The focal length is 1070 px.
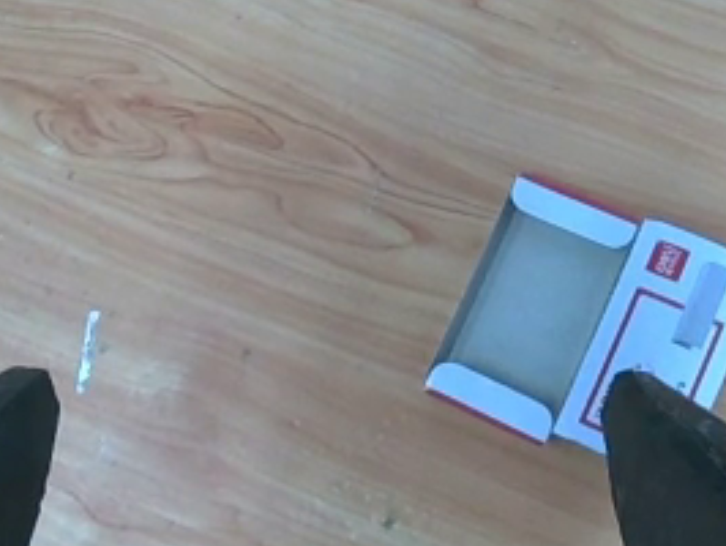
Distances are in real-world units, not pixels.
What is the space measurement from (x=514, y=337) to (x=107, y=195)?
0.448 feet

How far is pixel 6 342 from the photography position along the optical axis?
1.110 feet

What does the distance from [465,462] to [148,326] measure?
0.106 meters

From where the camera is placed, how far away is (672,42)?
327 mm

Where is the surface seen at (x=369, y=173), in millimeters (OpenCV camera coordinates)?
(2, -31, 332)

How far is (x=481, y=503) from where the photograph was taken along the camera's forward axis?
0.314 meters

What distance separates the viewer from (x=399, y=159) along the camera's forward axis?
0.332 metres

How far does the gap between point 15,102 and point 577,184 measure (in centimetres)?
18.4

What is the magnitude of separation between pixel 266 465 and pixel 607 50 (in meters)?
0.165

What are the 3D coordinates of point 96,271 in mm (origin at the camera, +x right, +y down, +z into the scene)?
(-84, -1, 338)

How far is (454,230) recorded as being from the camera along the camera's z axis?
1.071 feet

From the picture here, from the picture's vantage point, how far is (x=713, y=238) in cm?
31.7

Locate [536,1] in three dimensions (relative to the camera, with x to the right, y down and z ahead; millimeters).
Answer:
(55, -86, 334)

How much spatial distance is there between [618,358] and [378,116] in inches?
4.14

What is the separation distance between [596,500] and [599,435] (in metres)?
0.023

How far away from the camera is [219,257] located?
33.4cm

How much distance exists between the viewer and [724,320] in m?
0.301

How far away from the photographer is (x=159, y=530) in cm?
32.4
